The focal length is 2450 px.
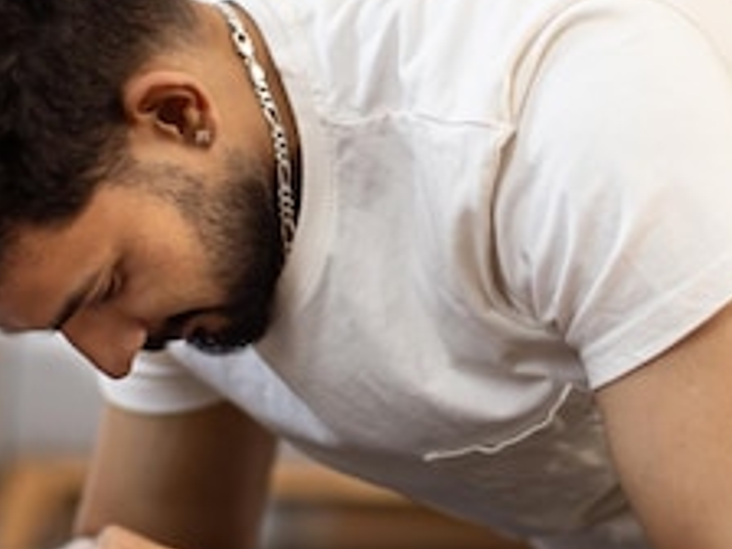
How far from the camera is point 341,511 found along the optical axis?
4.40m

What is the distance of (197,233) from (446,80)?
0.16 metres

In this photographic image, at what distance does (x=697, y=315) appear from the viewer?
121 cm

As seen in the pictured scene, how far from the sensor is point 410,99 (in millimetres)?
1378

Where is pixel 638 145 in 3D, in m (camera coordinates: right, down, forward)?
(0.14, -0.07, 1.24)

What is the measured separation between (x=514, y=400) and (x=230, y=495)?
0.36m

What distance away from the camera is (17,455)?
3.83m

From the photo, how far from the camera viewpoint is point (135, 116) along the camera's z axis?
1.29 m

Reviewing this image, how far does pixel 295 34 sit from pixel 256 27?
0.08ft

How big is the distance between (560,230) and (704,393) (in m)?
0.12

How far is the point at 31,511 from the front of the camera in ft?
12.5

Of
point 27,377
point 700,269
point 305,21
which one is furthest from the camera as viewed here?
point 27,377

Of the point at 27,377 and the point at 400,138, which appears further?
the point at 27,377

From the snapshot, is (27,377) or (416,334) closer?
(416,334)

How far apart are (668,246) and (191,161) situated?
0.27 meters

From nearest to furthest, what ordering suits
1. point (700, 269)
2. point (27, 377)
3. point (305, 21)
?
1. point (700, 269)
2. point (305, 21)
3. point (27, 377)

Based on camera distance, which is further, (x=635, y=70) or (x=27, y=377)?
(x=27, y=377)

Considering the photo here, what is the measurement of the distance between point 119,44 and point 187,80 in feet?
0.14

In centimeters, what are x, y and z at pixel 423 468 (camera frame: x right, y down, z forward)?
(4, 12, 152)

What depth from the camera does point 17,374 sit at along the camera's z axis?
3.80 m

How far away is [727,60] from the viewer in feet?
4.54

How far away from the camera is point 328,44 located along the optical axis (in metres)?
1.42

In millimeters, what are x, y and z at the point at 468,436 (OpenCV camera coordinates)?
(61, 96, 1456)
